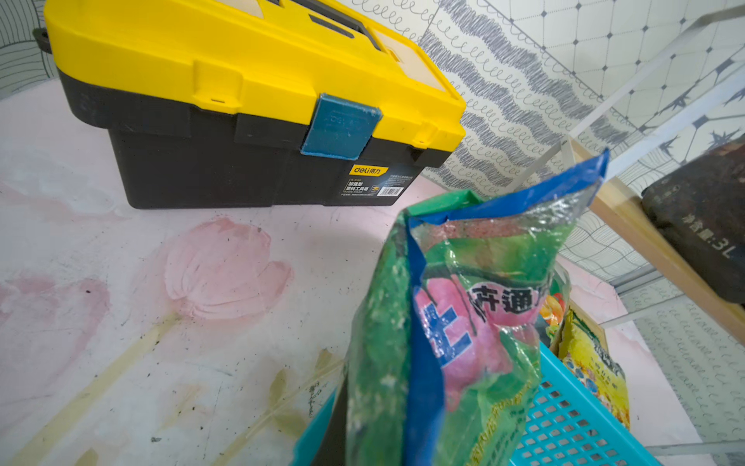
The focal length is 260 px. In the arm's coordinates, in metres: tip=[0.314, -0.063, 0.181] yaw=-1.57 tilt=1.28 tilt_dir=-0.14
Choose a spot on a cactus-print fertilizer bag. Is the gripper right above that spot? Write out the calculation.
Cactus-print fertilizer bag: at (417, 376)
Spot straight below the gripper: (273, 441)
Gap right in the image: about -0.002 m
Gap up in the image: about -0.009 m (as if seen from straight overhead; perspective puts the point's pixel above the landing spot)
Image right, in the arm's axes = (cos(yaw), sin(yaw)) = (cos(-1.57), sin(-1.57)) = (0.001, -1.000)
Image up, in the arm's axes = (-sin(yaw), cos(yaw)) = (1.000, 0.001)
Move = gap right * image right + gap up * image up = -0.002 * (0.001, -1.000) + (-0.009) * (1.000, 0.001) = (-0.009, 0.002) m
Goal = tip + move = (0.314, -0.063) + (-0.009, 0.002) = (0.305, -0.061) m
Length of the move = sqrt((-0.009)^2 + 0.002^2) = 0.009 m
Lined up (within 0.02 m)? 0.009 < 0.02, so yes
